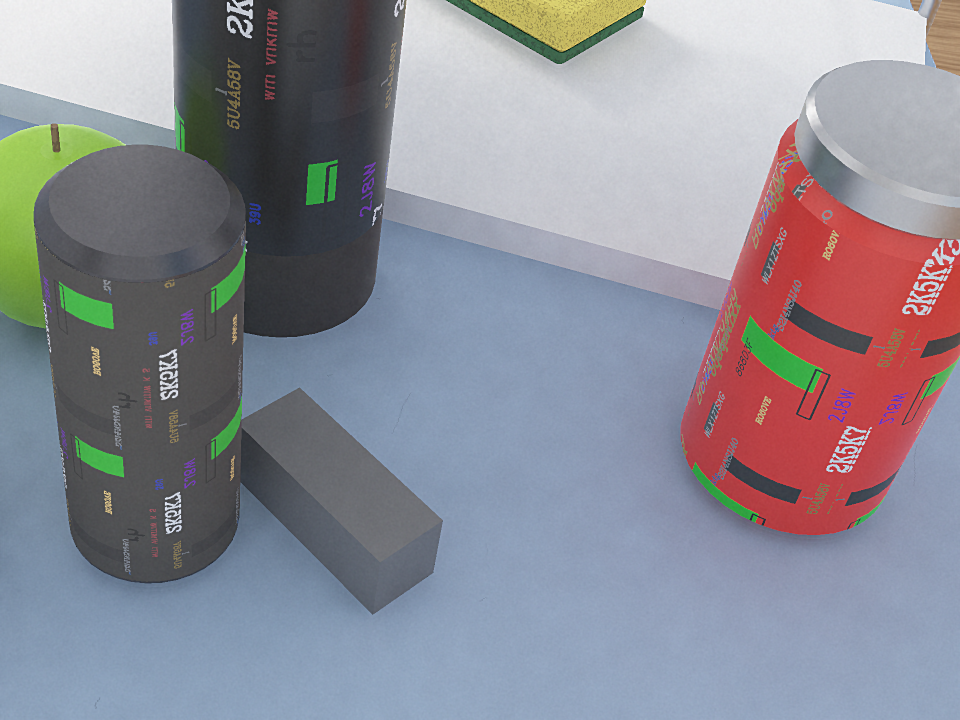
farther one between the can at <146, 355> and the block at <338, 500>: The block.
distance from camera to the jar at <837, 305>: 40.6cm.
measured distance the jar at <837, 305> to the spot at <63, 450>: 22.9cm.
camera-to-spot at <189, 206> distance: 35.5cm.
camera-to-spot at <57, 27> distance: 60.8cm.
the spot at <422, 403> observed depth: 50.2cm.
